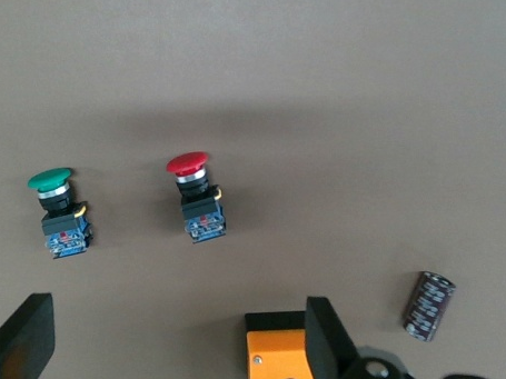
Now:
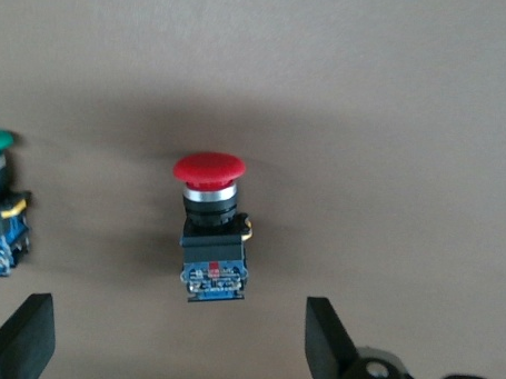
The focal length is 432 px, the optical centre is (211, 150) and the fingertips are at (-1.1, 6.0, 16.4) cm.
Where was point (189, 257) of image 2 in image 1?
[187, 216]
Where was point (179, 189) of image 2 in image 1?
[173, 178]
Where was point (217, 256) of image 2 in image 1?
[203, 212]
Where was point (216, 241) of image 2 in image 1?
[200, 203]
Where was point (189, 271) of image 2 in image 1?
[189, 225]
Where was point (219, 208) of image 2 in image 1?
[197, 183]
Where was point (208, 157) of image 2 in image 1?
[185, 155]
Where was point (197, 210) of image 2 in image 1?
[185, 188]
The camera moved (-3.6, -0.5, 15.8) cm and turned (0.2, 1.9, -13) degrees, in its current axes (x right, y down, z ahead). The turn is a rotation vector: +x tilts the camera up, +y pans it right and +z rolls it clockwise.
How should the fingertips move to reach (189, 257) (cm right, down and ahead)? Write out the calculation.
In image 1: (187, 216)
Lens distortion: small
With the camera's turn undone = (187, 216) rotated by (-0.2, -1.9, 13) degrees = (158, 209)
Parallax in y = 209 − 257 = -48 px
Pixels from centre = 209 − 150 = 59 px
Depth = (focal length × move down − pixels from centre × move ahead) ÷ parallax = (432 × (-0.5) − 59 × 15.8) ÷ (-48) = (-216 − 932.2) ÷ (-48) = -1148.2 ÷ (-48) = 23.9 cm
Right of the camera = (x − centre x) × depth ÷ focal length = (189 − 211) × 23.9 ÷ 432 = -1.2 cm
Down from the camera = (y − centre y) × depth ÷ focal length = (257 − 150) × 23.9 ÷ 432 = 5.9 cm
From the fingertips = (right, down, depth) − fingertips = (-1.2, 5.9, 23.9) − (-1.1, 6.0, 16.4) = (-0.1, -0.1, 7.5) cm
Between the fingers? no
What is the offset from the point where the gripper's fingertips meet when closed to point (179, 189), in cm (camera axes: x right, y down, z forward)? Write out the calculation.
In image 1: (173, 178)
Lens distortion: small
With the camera's turn undone = (173, 178) rotated by (-0.2, -1.9, 13) degrees = (153, 169)
Parallax in x = 153 − 179 = -26 px
Pixels from centre = 153 − 211 = -58 px
Depth = (focal length × move right − pixels from centre × move ahead) ÷ parallax = (432 × (-3.6) − (-58) × 15.8) ÷ (-26) = (-1555.2 − (-916.4)) ÷ (-26) = -638.8 ÷ (-26) = 24.6 cm
Right of the camera = (x − centre x) × depth ÷ focal length = (179 − 211) × 24.6 ÷ 432 = -1.8 cm
Down from the camera = (y − centre y) × depth ÷ focal length = (189 − 150) × 24.6 ÷ 432 = 2.2 cm
From the fingertips = (right, down, depth) − fingertips = (-1.8, 2.2, 24.6) − (-1.1, 6.0, 16.4) = (-0.7, -3.8, 8.2) cm
Between the fingers? no
